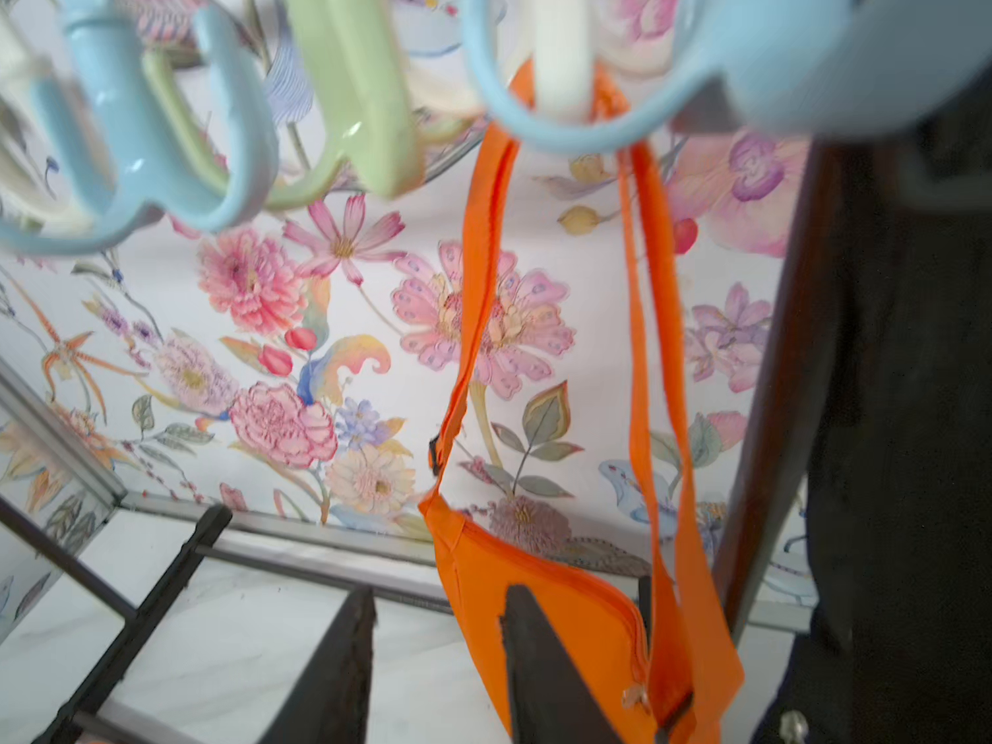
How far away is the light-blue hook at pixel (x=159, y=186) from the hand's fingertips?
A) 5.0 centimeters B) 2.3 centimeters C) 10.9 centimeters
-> C)
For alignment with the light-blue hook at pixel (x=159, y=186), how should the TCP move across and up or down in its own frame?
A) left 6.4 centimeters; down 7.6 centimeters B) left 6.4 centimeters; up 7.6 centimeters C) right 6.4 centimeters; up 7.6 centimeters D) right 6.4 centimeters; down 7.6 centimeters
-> B)
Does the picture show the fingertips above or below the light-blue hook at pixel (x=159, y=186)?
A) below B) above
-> A)
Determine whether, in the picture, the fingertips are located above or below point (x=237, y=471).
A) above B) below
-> B)
